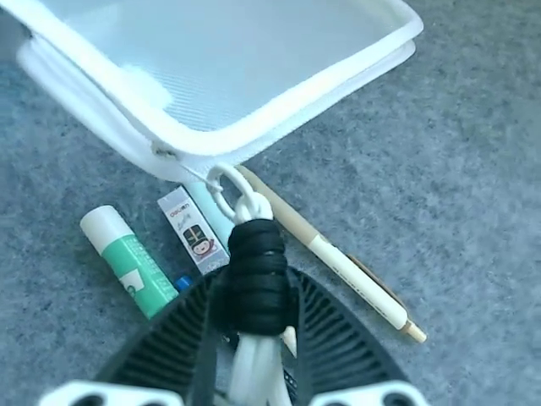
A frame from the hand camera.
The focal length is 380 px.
How far is it from the green-and-white glue stick @ (128,258) over to the spot at (485,371)? No need to be exact.
About 7 inches
What's the z-distance of the green-and-white glue stick @ (128,258) from the camera? No need to be exact.
About 7 inches
Could you estimate how far the spot at (199,226) is from the camera? No need to be exact.
About 8 inches
i need the depth for the spot at (100,222)
No need to be exact.
About 8 inches
From where this photo was taken, how far away is the spot at (429,130)? No need to be exact.
About 9 inches
Report the point-to-point distance between the spot at (100,222) and the spot at (118,315). No need to be exact.
About 2 inches
What's the z-distance of the spot at (485,371) from the camera? No need to be exact.
About 8 inches
